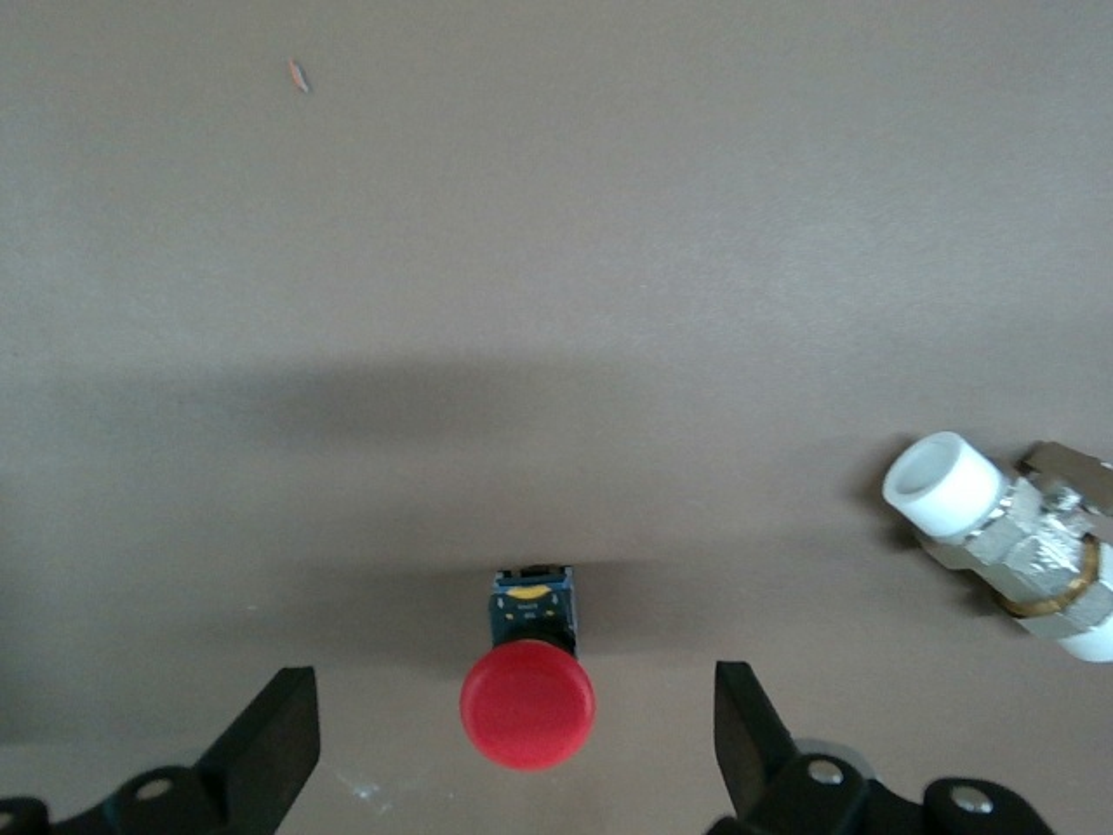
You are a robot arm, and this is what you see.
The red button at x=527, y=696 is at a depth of 194 mm.
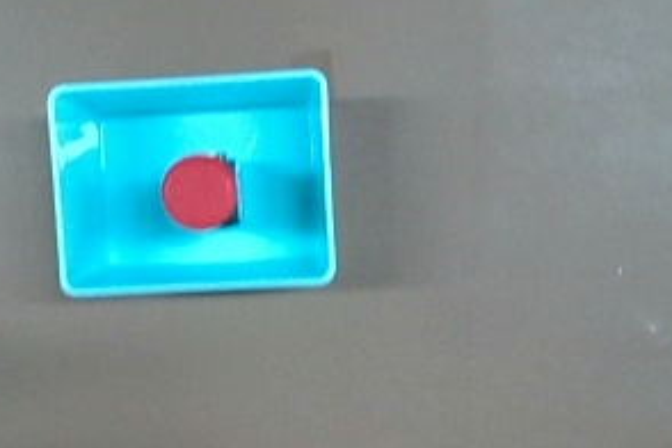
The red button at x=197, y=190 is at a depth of 447 mm.
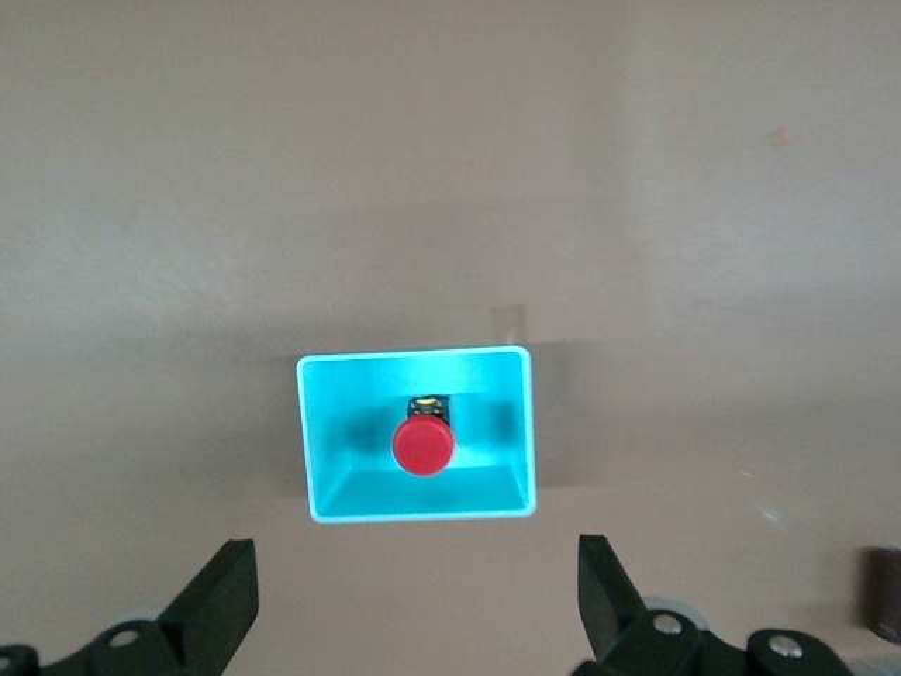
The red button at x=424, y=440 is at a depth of 333 mm.
